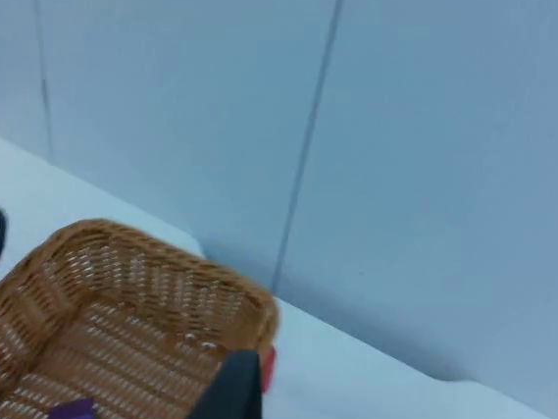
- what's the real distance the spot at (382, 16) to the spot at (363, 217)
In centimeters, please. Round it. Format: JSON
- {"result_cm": 22}
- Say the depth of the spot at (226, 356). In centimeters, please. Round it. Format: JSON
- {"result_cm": 68}
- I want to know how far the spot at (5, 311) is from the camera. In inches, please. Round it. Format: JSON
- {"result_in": 23}
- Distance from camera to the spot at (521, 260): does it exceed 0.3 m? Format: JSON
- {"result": true}
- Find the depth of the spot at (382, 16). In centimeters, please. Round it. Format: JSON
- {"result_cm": 53}
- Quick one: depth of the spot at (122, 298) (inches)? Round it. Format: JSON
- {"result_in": 27}
